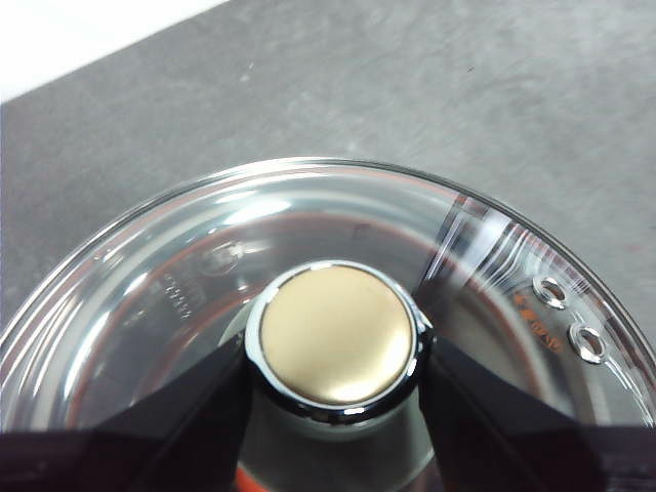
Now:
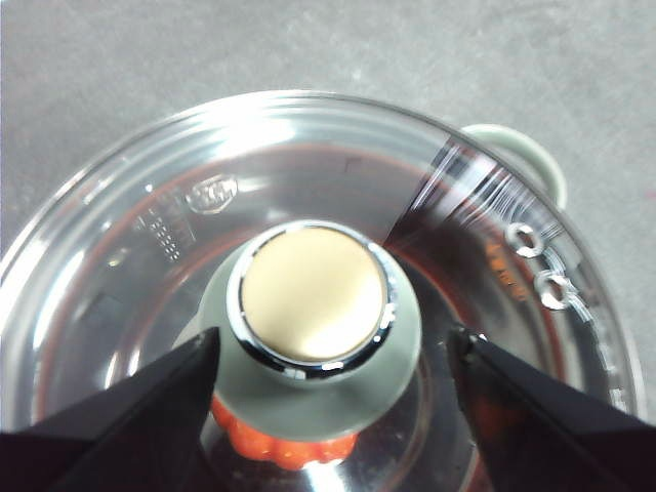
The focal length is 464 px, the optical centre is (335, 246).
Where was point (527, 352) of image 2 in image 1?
hidden
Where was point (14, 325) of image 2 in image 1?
[43, 382]
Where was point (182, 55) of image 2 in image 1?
[193, 134]
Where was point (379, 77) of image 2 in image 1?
[372, 147]
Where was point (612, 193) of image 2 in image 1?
[595, 247]
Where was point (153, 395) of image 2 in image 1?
on the gripper
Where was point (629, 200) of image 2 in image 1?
[612, 253]
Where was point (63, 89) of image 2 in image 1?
[84, 167]
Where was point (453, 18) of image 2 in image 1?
[438, 94]
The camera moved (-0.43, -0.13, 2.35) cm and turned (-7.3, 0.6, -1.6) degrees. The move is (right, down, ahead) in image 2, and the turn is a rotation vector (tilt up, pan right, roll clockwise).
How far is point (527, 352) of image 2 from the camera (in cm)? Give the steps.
Same point in image 1: hidden, so can't triangulate
Estimated depth ≈ 21.8 cm
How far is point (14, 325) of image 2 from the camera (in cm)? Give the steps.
Same point in image 1: (43, 382)
Lens distortion: small
Without the rotation = (43, 382) rotated by (7.3, -0.6, 1.6) degrees = (41, 312)
Parallax in x = 41 - 14 = 27 px
Pixels from centre = 41 - 335 = -294 px
Depth = (focal length × move right - pixels from centre × move ahead) / parallax = (464 × (-0.43) - (-294) × 2.35) / 27 = (-199.52 - (-690.9)) / 27 = 491.38 / 27 = 18.2 cm
